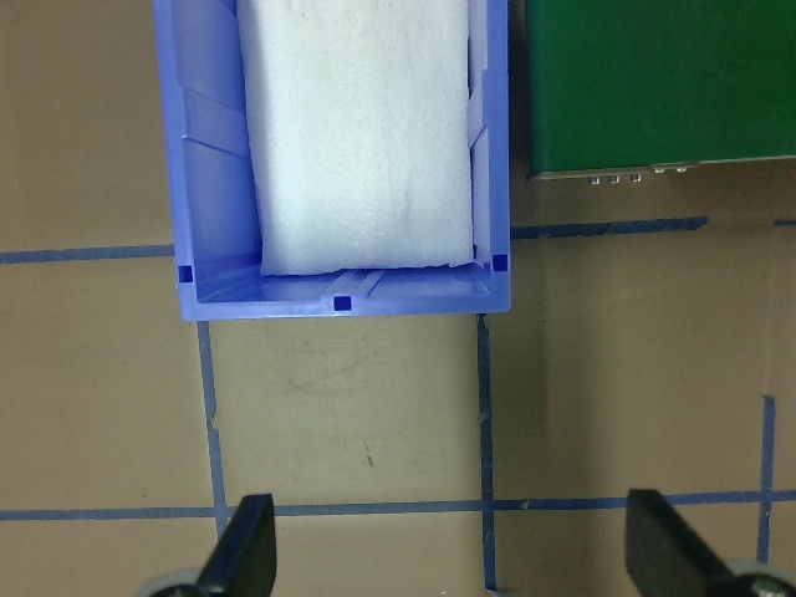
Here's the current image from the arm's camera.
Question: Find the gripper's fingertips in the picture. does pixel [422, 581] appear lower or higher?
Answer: lower

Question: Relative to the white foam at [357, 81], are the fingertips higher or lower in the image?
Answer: lower

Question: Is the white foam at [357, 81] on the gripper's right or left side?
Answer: left

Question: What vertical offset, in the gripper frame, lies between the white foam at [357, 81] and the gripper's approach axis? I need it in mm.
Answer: up by 189 mm

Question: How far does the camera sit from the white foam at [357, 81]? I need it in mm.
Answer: 429 mm

